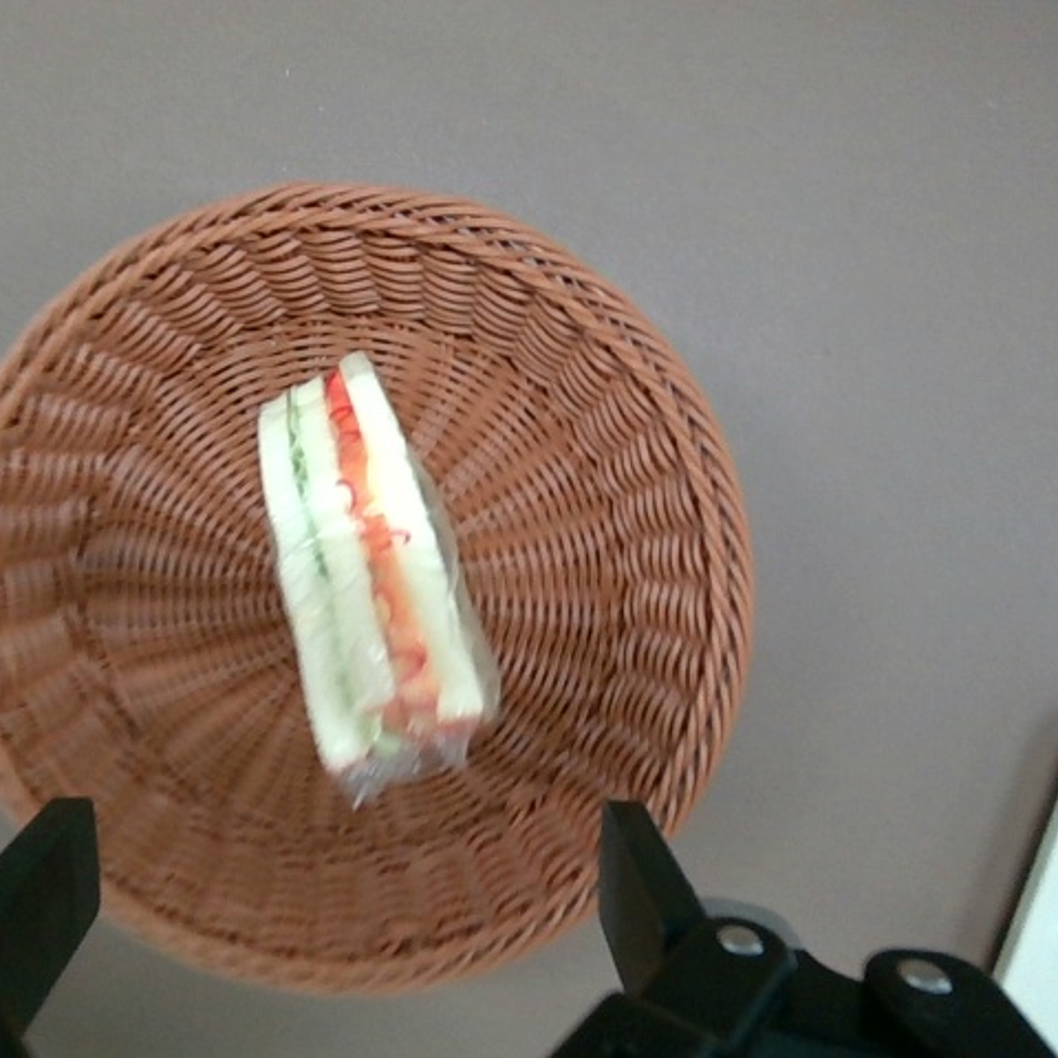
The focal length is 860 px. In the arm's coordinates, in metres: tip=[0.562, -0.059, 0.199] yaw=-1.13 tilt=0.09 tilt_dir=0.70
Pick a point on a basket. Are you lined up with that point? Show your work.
Basket: at (128, 463)
Spot straight below the gripper: (378, 711)
Error right in the picture ≈ -0.106 m
Error up in the picture ≈ 0.070 m
Picture right, in the arm's axes = (cos(yaw), sin(yaw)) = (cos(-1.13), sin(-1.13)) = (0.427, -0.904)
Picture up, in the arm's axes = (-sin(yaw), cos(yaw)) = (0.904, 0.427)
Move = error right × picture right + error up × picture up = -0.106 × (0.427, -0.904) + 0.070 × (0.904, 0.427) = (0.018, 0.126) m
New position = tip + move = (0.562, -0.059) + (0.018, 0.126) = (0.580, 0.067) m
Length of the move = √(0.018² + 0.126²) = 0.127 m
Lined up (within 0.02 m)? 0.127 ≥ 0.02, so no
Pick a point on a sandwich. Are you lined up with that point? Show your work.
Sandwich: at (364, 574)
Spot straight below the gripper: (378, 711)
Error right in the picture ≈ -0.006 m
Error up in the picture ≈ 0.035 m
Picture right, in the arm's axes = (cos(yaw), sin(yaw)) = (cos(-1.13), sin(-1.13)) = (0.427, -0.904)
Picture up, in the arm's axes = (-sin(yaw), cos(yaw)) = (0.904, 0.427)
Move = error right × picture right + error up × picture up = -0.006 × (0.427, -0.904) + 0.035 × (0.904, 0.427) = (0.029, 0.020) m
New position = tip + move = (0.562, -0.059) + (0.029, 0.020) = (0.591, -0.039) m
Length of the move = √(0.029² + 0.020²) = 0.035 m
Lined up (within 0.02 m)? 0.035 ≥ 0.02, so no
